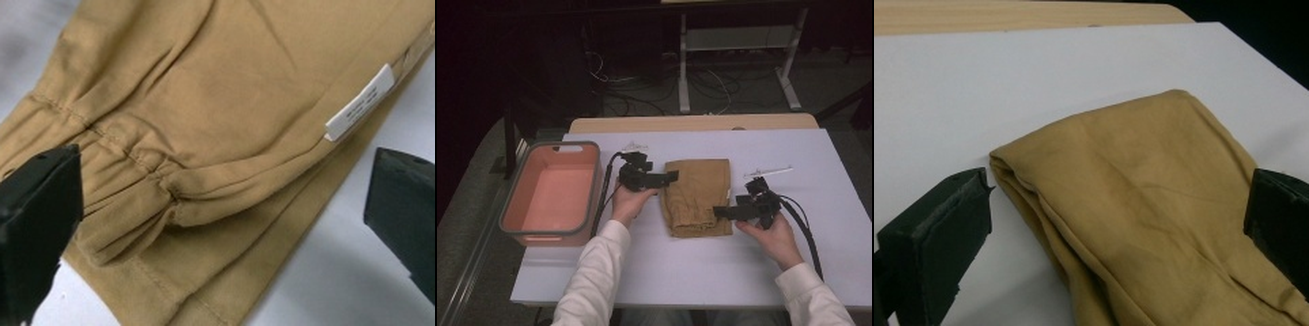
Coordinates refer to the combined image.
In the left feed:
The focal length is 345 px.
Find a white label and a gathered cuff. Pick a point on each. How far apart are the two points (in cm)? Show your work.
White label: at (360, 102), depth ≈ 10.0 cm
Gathered cuff: at (131, 176), depth ≈ 12.5 cm
Difference in the image plane ≈ 7.5 cm
Depth difference = 12.5 − 10.0 = 2.5 cm
Distance = √(difference in the image plane² + depth difference²) = √(7.5² + 2.5²) = 7.9 cm
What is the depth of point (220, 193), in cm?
12.0
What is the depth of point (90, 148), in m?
0.135
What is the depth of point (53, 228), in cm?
7.3
